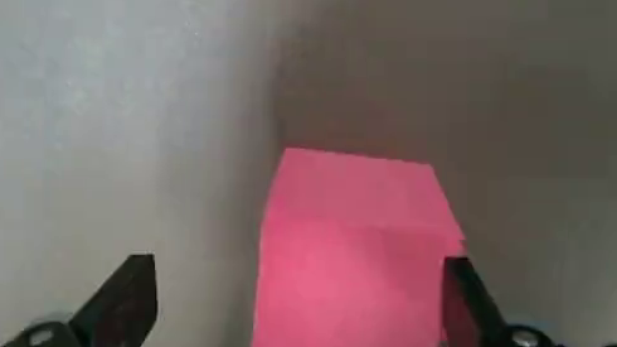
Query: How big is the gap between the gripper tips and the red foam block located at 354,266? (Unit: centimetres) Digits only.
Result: 1.8
